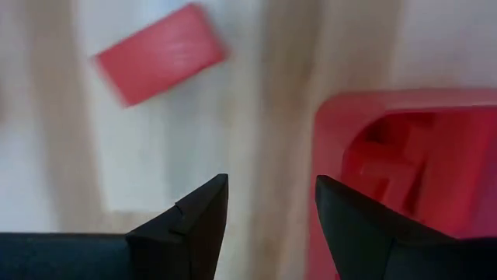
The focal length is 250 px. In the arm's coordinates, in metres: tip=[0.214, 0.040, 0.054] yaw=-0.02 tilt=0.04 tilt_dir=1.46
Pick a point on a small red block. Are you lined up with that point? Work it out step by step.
Small red block: at (160, 54)
Going straight down, the gripper lands at: (266, 144)
Offset right in the picture ≈ -0.054 m
Offset up in the picture ≈ 0.055 m
Picture right, in the arm's axes = (cos(yaw), sin(yaw)) = (cos(-0.02), sin(-0.02)) = (1.000, -0.020)
Picture up, in the arm's axes = (-sin(yaw), cos(yaw)) = (0.020, 1.000)
Move = offset right * picture right + offset up * picture up = -0.054 * (1.000, -0.020) + 0.055 * (0.020, 1.000) = (-0.053, 0.056) m
Target = tip + move = (0.214, 0.040) + (-0.053, 0.056) = (0.161, 0.096) m
Length of the move = sqrt((-0.053)^2 + 0.056^2) = 0.077 m
Lined up (within 0.02 m)? 0.077 >= 0.02, so no
